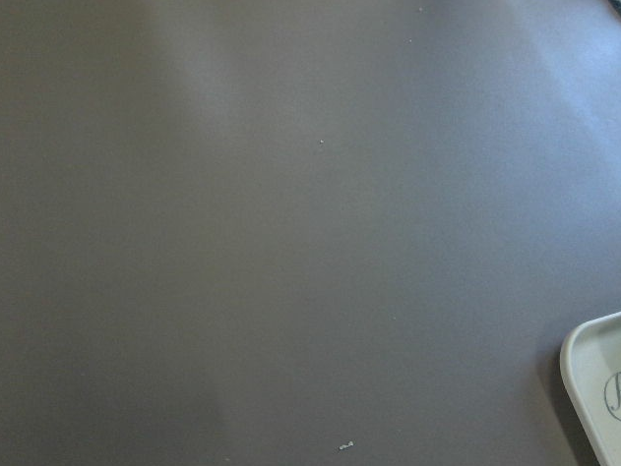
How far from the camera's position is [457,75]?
0.38 metres

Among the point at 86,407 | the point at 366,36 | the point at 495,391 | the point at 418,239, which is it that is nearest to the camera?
the point at 86,407

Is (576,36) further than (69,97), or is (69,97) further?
(576,36)

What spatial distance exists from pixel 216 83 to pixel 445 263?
0.20 m

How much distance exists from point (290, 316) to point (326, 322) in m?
0.02

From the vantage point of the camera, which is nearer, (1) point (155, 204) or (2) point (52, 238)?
(2) point (52, 238)

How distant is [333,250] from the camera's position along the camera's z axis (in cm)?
28.5

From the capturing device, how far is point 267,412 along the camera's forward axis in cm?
23.6

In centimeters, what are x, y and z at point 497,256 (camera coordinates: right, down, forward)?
(12.7, 1.6, 31.2)

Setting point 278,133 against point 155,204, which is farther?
point 278,133

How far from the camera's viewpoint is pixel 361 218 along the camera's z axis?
30.0 cm

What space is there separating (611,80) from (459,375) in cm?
34.2

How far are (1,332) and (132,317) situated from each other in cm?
6.1

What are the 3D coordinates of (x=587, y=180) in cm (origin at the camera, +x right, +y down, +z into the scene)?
(22.0, -4.2, 36.5)

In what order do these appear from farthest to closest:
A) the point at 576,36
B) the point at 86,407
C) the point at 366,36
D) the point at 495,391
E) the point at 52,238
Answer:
the point at 576,36, the point at 366,36, the point at 495,391, the point at 52,238, the point at 86,407

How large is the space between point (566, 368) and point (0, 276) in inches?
12.69

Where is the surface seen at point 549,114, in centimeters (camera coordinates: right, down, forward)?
(20.2, -10.0, 38.8)

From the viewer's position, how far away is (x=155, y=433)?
22.0 cm

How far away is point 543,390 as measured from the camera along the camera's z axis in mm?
278

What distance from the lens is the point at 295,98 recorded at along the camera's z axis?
330 mm

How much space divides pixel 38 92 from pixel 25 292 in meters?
0.13

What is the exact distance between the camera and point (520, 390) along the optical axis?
274mm

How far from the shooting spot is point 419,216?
0.31 m
